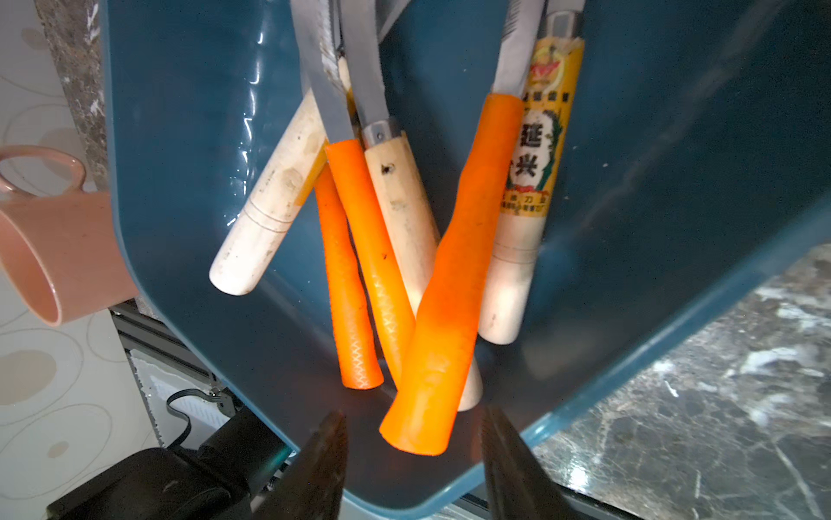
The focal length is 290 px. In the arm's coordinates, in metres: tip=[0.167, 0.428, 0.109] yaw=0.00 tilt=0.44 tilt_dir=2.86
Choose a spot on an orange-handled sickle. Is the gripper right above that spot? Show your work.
Orange-handled sickle: at (417, 425)
Going straight down, the gripper lands at: (446, 365)
Error right in the image ≈ -0.009 m
Error up in the image ≈ -0.026 m
Image right, in the arm's axes = (cos(yaw), sin(yaw)) = (cos(0.00), sin(0.00)) = (1.000, 0.000)
Image up, in the arm's axes = (-sin(yaw), cos(yaw)) = (0.000, 1.000)
Move = error right × image right + error up × image up = -0.009 × (1.000, 0.000) + (-0.026) × (0.000, 1.000) = (-0.009, -0.026) m
Target = tip + move = (0.167, 0.428) + (-0.009, -0.026) = (0.158, 0.402) m
Distance to move = √((-0.009)² + (-0.026)²) = 0.028 m
Lined up (within 0.02 m)? 0.028 ≥ 0.02, so no
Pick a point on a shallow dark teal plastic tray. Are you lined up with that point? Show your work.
Shallow dark teal plastic tray: at (694, 185)
Going straight down, the gripper lands at: (446, 365)
Error right in the image ≈ 0.075 m
Error up in the image ≈ 0.069 m
Image right, in the arm's axes = (cos(yaw), sin(yaw)) = (cos(0.00), sin(0.00)) = (1.000, 0.000)
Image up, in the arm's axes = (-sin(yaw), cos(yaw)) = (0.000, 1.000)
Move = error right × image right + error up × image up = 0.075 × (1.000, 0.000) + 0.069 × (0.000, 1.000) = (0.075, 0.069) m
Target = tip + move = (0.167, 0.428) + (0.075, 0.069) = (0.242, 0.497) m
Distance to move = √(0.075² + 0.069²) = 0.102 m
Lined up (within 0.02 m)? 0.102 ≥ 0.02, so no
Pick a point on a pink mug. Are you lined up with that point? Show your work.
Pink mug: at (76, 242)
Going straight down, the gripper lands at: (446, 365)
Error right in the image ≈ -0.274 m
Error up in the image ≈ 0.018 m
Image right, in the arm's axes = (cos(yaw), sin(yaw)) = (cos(0.00), sin(0.00)) = (1.000, 0.000)
Image up, in the arm's axes = (-sin(yaw), cos(yaw)) = (0.000, 1.000)
Move = error right × image right + error up × image up = -0.274 × (1.000, 0.000) + 0.018 × (0.000, 1.000) = (-0.274, 0.018) m
Target = tip + move = (0.167, 0.428) + (-0.274, 0.018) = (-0.107, 0.446) m
Distance to move = √((-0.274)² + 0.018²) = 0.275 m
Lined up (within 0.02 m)? 0.275 ≥ 0.02, so no
